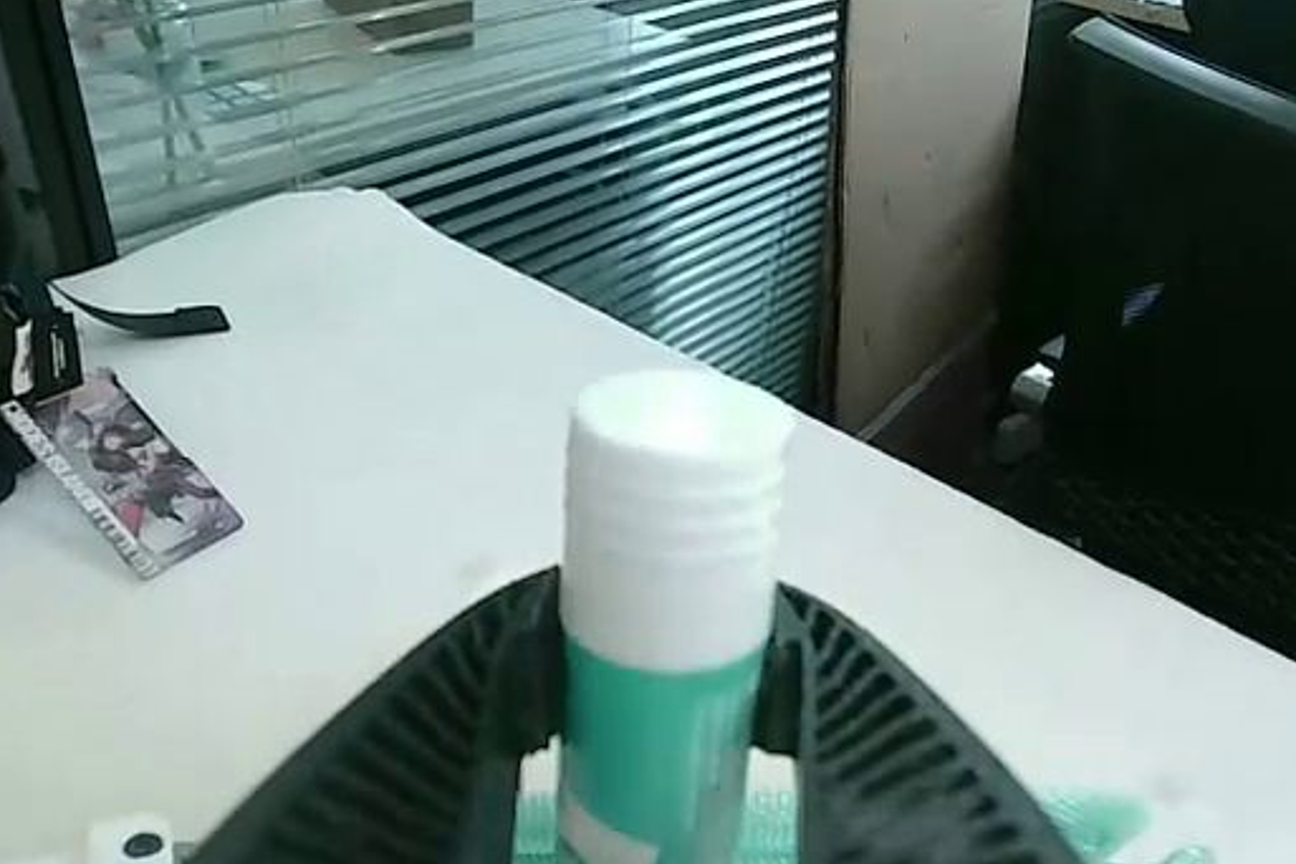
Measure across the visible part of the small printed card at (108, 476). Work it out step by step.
Real size: about 4.5 cm
Edges: (79, 503), (160, 432)
Apparent size = sqrt((160 - 79)^2 + (503 - 432)^2) = 108 px
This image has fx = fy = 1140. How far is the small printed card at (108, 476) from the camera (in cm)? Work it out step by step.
Depth = focal length * real size / apparent size = 1140 * 4.5 / 108 = 47.5 cm
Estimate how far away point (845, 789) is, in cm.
9.8
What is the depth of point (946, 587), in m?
0.496
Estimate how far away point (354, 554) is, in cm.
49.0
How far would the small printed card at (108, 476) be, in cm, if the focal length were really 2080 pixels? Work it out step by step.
Depth = focal length * real size / apparent size = 2080 * 4.5 / 108 = 86.7 cm
